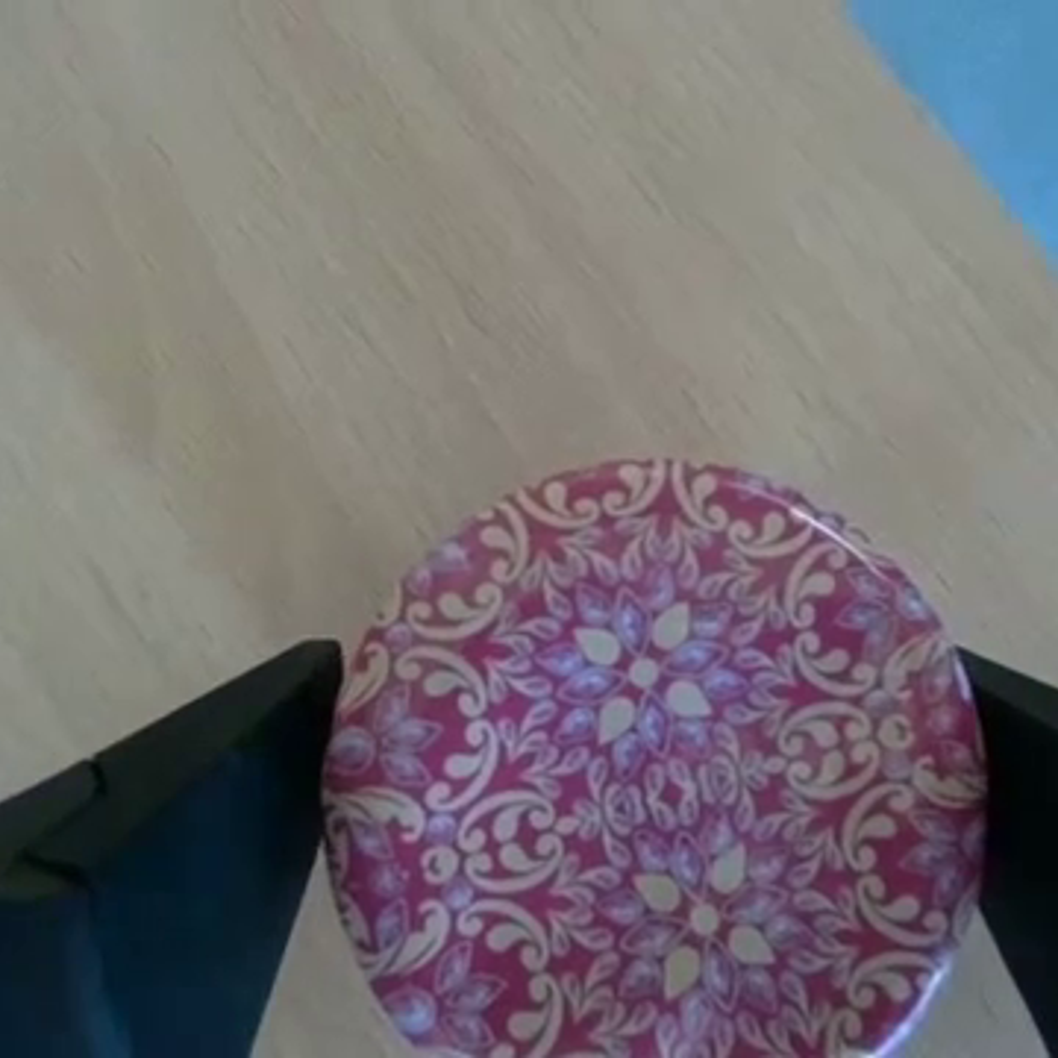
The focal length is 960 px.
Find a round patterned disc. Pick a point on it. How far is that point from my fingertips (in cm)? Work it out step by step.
Where the fingertips would meet: pixel (641, 687), depth: about 10.9 cm
Round patterned disc: pixel (653, 768), depth: about 8.5 cm
Forward = object depth - fingertip depth = 8.5 - 10.9 = -2.4 cm
Right of the fingertips: about -0.1 cm
Down from the fingertips: about 0.3 cm
Straight-line distance = sqrt(forward^2 + right^2 + down^2) = sqrt((-2.4)^2 + (-0.1)^2 + 0.3^2) = 2.4 cm
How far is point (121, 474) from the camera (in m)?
0.264
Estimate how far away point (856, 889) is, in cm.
8.3
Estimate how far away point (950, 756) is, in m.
0.085
